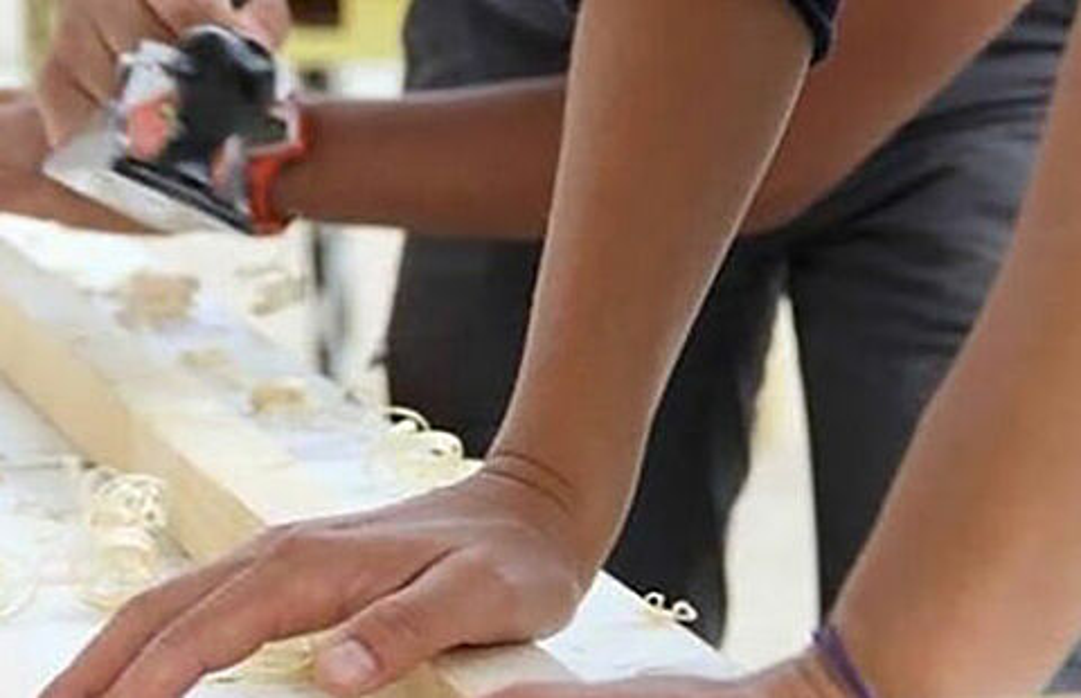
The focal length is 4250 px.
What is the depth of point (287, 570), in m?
1.581
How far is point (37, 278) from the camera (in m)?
2.092
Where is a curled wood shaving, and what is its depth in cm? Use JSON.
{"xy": [120, 537], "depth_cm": 174.0}
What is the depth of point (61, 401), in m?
1.968
